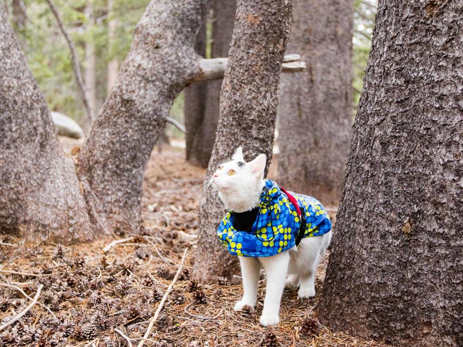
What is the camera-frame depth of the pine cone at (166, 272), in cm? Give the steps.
Edges: (157, 268), (174, 275)
True size parallel to the image plane: about 14.6 cm
Size in pixels = sqrt((174 - 157)^2 + (275 - 268)^2) = 18 px
Focal length: about 410 px
Depth = focal length * true size / size in pixels = 410 * 14.6 / 18 = 332.6 cm
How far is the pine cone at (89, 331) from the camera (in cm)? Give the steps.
Edges: (88, 322), (88, 339)
True size parallel to the image plane: about 9.9 cm
Size in pixels = 339 - 322 = 17 px
Depth = focal length * true size / size in pixels = 410 * 9.9 / 17 = 238.8 cm
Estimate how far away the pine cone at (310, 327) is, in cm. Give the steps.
Edges: (301, 326), (319, 326)
True size parallel to the image plane: about 10.0 cm
Size in pixels = 319 - 301 = 18 px
Depth = focal length * true size / size in pixels = 410 * 10.0 / 18 = 227.8 cm
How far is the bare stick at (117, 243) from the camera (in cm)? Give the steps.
Edges: (102, 251), (133, 236)
True size parallel to the image plane: about 32.0 cm
Size in pixels = sqrt((133 - 102)^2 + (251 - 236)^2) = 34 px
Depth = focal length * true size / size in pixels = 410 * 32.0 / 34 = 385.9 cm
